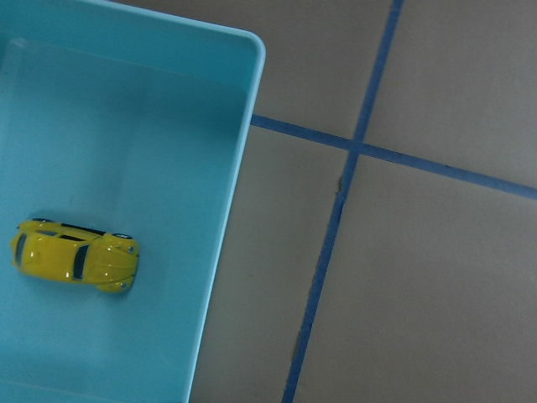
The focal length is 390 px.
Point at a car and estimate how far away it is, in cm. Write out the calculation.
Location: (54, 251)
Endpoints: (11, 242), (137, 267)
Apparent size = √((137 − 11)² + (267 − 242)²) = 128 px
Real size ≈ 10.4 cm
Depth = focal length × real size / apparent size = 390 × 10.4 / 128 = 31.7 cm
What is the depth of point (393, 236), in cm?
36.2
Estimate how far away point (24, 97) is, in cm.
34.7
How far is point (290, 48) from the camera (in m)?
0.35
